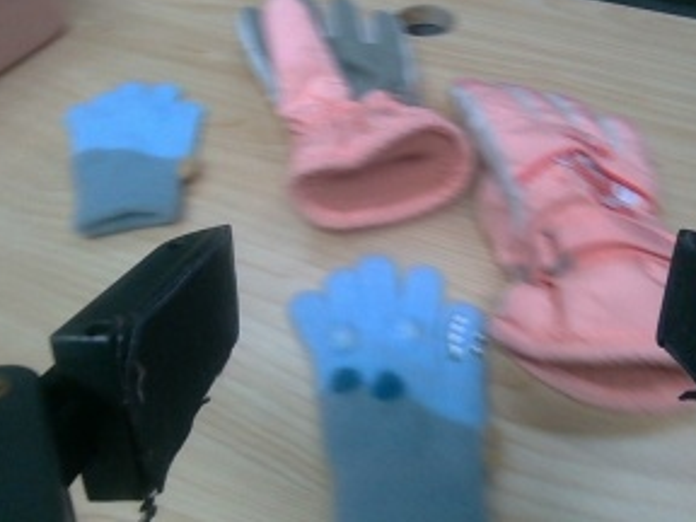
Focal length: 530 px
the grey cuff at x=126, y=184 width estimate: 5.8 cm
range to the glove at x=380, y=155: 26.0 cm
